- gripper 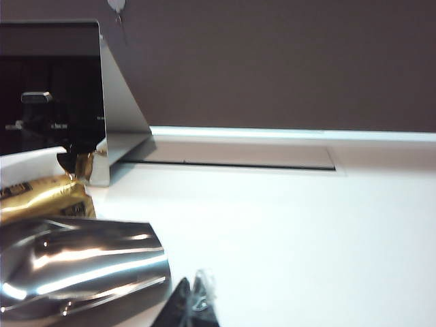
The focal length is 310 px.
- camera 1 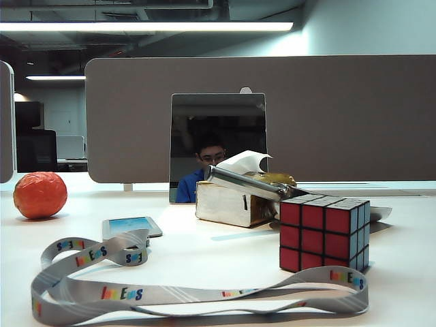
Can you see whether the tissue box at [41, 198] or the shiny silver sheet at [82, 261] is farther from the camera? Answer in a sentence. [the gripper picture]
When the tissue box at [41, 198] and the shiny silver sheet at [82, 261] are compared by camera distance, the farther is the tissue box.
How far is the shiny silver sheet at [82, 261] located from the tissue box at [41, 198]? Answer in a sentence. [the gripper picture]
The distance separating the shiny silver sheet at [82, 261] and the tissue box at [41, 198] is roughly 98 mm.
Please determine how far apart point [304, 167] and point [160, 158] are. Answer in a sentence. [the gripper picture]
The vector from point [304, 167] to point [160, 158] has a length of 249 mm.
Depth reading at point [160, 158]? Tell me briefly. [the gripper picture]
From the lens, point [160, 158] is about 552 mm away.
